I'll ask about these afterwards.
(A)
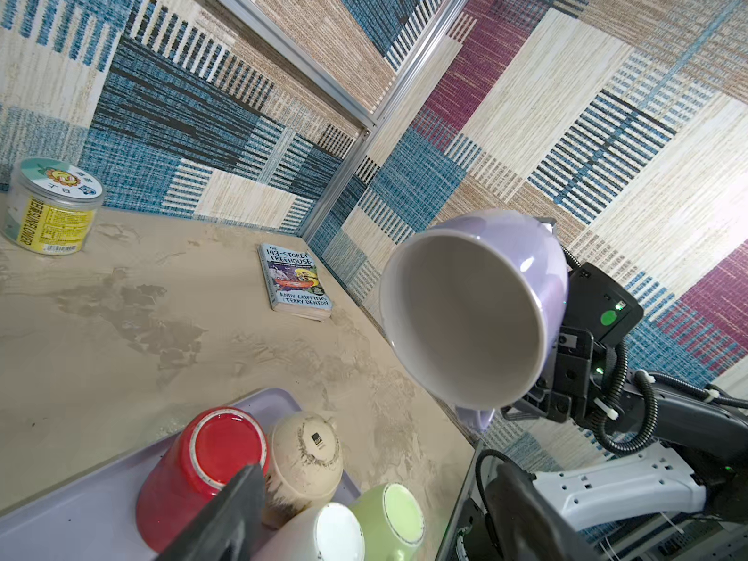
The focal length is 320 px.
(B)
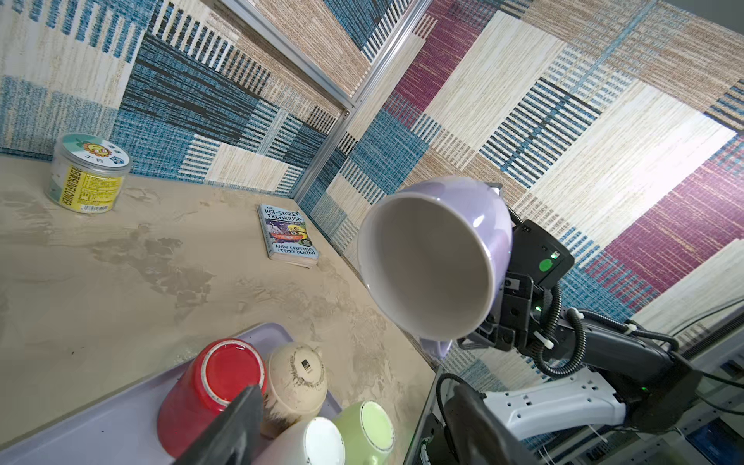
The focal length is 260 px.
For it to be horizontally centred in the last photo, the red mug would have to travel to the right.
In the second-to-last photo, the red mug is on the left.
